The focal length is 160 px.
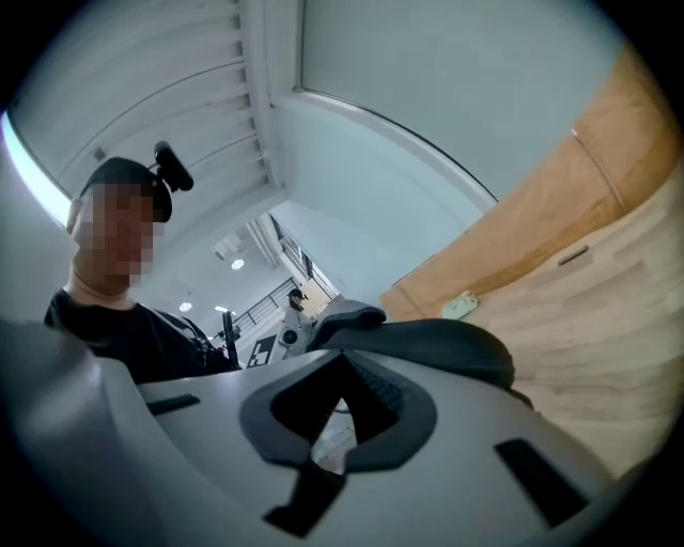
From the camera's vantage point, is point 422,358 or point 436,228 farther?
point 436,228

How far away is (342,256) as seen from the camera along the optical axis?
5.790ft

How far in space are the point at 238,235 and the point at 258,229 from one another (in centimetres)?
60.5

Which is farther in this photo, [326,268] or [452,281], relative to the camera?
[326,268]

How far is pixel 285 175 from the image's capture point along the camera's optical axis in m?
1.53

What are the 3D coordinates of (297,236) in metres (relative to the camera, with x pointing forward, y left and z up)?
(2.544, 0.726, 0.531)

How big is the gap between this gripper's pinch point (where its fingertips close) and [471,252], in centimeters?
75.5

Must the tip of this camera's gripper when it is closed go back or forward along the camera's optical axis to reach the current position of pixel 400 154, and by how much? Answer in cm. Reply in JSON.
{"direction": "forward", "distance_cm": 49.9}

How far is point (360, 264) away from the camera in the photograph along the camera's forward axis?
5.079ft

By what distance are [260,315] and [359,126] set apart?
187.71 inches

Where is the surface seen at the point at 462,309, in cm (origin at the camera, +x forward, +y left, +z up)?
(58.2, -51.4, -17.3)

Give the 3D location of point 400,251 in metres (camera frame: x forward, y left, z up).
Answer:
(1.023, -0.386, 0.116)

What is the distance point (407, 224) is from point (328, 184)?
69.2 centimetres

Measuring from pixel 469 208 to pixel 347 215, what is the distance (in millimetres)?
859

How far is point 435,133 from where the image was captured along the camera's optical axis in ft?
1.77

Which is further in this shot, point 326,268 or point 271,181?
point 326,268

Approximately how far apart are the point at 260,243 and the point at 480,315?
4.69m

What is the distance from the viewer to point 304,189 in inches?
57.32

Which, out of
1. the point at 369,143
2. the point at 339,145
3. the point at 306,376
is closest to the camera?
the point at 306,376

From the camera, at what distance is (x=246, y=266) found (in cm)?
425.7

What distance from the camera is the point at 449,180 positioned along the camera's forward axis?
1.748ft

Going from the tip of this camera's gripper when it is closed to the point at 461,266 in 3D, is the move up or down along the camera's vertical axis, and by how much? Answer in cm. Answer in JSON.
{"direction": "up", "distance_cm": 6.5}

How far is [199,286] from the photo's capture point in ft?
11.57

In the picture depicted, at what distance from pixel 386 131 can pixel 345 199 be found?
0.55 metres

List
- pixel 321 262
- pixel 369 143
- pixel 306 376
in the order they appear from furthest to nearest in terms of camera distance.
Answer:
pixel 321 262, pixel 369 143, pixel 306 376

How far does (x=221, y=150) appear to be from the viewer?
3.470 ft

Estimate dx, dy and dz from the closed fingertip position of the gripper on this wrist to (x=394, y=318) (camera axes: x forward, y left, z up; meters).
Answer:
(1.347, -0.513, -0.425)
